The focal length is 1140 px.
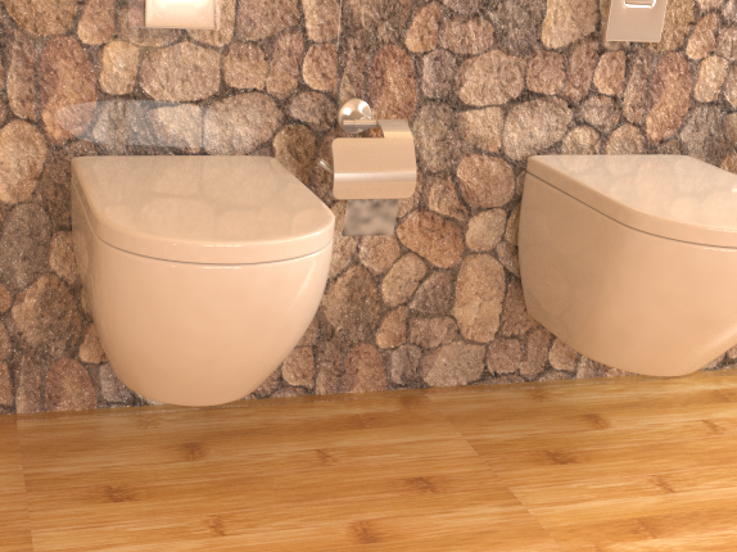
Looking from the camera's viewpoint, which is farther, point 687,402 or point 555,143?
point 687,402

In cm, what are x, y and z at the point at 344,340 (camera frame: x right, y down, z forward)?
(-5, 13, 227)

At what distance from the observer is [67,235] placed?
201 cm

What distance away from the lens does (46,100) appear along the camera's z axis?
192 cm

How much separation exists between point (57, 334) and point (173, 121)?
449 millimetres

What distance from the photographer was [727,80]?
2.37 metres

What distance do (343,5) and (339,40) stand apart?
60 millimetres

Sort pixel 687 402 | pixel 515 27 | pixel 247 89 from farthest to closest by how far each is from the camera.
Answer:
pixel 687 402 → pixel 515 27 → pixel 247 89

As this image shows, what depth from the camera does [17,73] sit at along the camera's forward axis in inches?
74.5

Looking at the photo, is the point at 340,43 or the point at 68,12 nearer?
the point at 68,12

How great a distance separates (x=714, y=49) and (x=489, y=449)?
0.91 m

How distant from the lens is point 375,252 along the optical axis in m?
2.23

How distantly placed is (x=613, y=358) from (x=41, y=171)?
109 centimetres

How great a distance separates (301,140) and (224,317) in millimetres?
569

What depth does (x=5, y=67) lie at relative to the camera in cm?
188

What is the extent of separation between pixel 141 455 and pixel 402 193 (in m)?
0.66

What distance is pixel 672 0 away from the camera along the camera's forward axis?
2263mm

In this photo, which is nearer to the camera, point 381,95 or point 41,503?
point 41,503

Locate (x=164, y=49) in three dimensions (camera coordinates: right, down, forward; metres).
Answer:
(-0.35, -0.39, 1.96)

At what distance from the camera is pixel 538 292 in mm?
2286

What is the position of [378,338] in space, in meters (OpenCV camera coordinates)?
(0.02, 0.13, 2.30)

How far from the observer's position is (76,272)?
6.70ft

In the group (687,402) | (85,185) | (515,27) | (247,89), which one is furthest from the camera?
(687,402)
